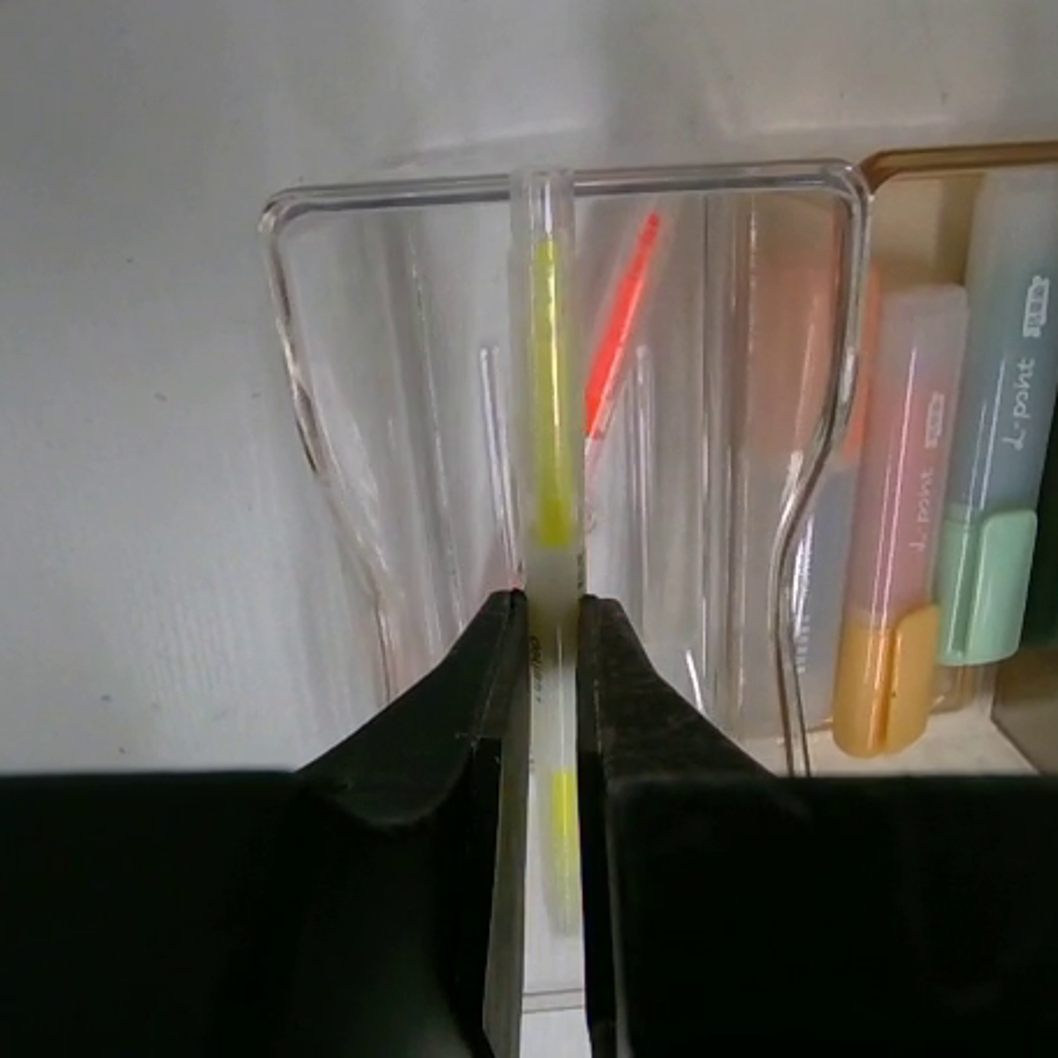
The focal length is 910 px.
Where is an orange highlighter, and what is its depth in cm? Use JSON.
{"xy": [887, 641], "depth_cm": 21.3}
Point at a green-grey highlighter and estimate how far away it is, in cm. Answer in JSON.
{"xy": [1026, 240], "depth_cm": 18.2}
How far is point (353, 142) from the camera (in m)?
0.17
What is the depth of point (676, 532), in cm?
21.4
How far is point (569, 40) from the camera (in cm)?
16.8
